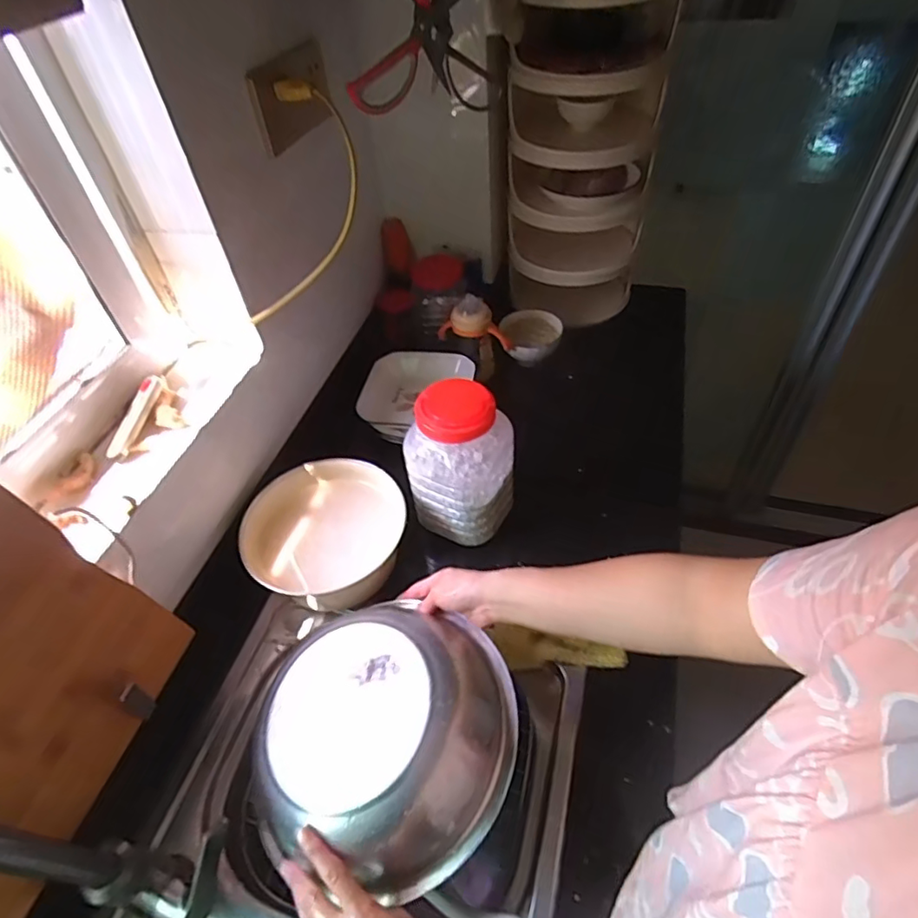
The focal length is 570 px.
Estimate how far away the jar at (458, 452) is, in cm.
73.7
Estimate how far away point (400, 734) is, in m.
0.508
